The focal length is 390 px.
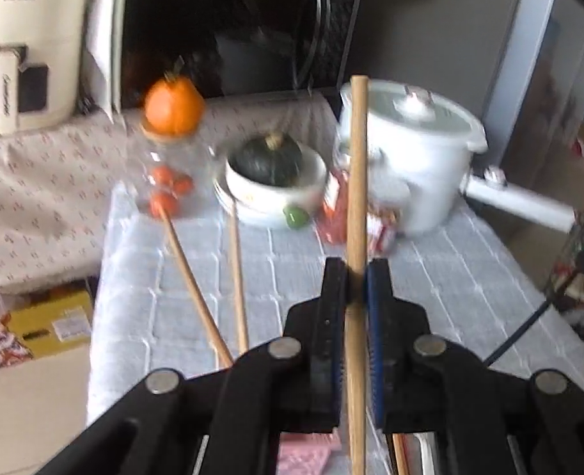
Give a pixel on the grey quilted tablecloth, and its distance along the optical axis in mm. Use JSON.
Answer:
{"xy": [461, 275], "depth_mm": 543}

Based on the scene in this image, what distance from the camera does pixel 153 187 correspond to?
21.68 inches

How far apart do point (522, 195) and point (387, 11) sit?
55.0 cm

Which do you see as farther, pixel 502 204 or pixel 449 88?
pixel 449 88

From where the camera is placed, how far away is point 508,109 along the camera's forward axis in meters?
0.65

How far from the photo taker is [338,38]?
0.67 meters

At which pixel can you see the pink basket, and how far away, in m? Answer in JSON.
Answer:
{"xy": [303, 458], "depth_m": 0.256}

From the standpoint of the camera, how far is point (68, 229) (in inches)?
24.32

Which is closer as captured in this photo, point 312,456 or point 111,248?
point 312,456

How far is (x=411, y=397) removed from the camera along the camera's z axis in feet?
0.25

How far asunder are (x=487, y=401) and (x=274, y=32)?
25.91 inches

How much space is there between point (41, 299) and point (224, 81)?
509 mm

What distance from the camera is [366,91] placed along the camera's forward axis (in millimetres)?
145

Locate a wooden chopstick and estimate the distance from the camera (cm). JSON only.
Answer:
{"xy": [357, 216], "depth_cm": 13.7}

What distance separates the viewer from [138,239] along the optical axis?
20.06 inches

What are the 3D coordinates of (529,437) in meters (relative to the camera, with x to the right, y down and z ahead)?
(0.045, 0.044, 0.063)

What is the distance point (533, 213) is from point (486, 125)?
0.24 m

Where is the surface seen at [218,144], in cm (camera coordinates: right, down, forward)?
(-14.0, -16.8, 71.1)

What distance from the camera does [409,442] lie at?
0.34 meters

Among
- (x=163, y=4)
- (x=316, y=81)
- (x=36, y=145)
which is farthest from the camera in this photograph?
(x=316, y=81)
